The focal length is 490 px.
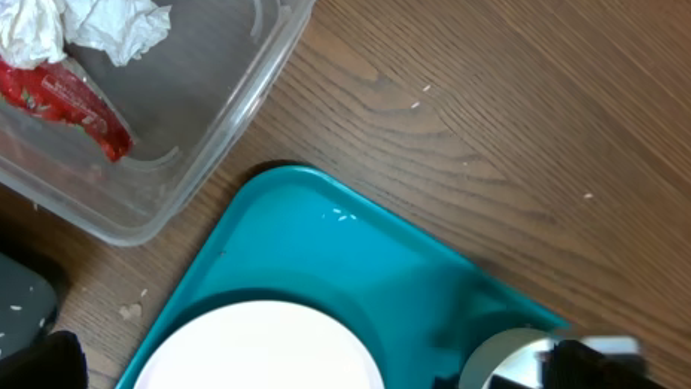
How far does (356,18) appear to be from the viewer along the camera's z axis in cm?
34.4

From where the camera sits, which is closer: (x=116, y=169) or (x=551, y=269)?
(x=116, y=169)

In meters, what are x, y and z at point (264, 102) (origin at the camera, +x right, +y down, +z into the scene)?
(-0.058, -0.065, 0.339)

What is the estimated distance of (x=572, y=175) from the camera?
15.59 inches

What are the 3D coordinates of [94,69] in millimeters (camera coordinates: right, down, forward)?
(-166, -83, 309)

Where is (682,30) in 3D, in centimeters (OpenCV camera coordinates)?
(26.9, -13.1, 39.7)

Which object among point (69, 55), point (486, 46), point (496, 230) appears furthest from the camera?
point (496, 230)

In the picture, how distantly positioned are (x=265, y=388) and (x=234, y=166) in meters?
0.168

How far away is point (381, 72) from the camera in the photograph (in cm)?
35.3

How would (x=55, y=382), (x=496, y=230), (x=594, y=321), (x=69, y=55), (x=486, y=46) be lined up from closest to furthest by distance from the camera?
(x=55, y=382), (x=69, y=55), (x=486, y=46), (x=496, y=230), (x=594, y=321)

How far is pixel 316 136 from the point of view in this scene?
350mm

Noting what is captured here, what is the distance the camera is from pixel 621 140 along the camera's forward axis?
1.314 feet

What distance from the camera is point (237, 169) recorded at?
34.2 centimetres

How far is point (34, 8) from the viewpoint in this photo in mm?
253

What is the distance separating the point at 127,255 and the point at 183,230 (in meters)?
0.043

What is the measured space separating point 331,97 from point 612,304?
296 millimetres

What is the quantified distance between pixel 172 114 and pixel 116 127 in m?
0.041

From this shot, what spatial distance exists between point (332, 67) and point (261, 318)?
0.188 metres

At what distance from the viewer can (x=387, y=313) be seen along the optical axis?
1.243ft

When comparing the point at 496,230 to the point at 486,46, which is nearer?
the point at 486,46

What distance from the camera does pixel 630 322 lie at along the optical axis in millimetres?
428

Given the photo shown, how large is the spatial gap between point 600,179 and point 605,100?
63mm

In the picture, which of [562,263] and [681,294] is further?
[681,294]
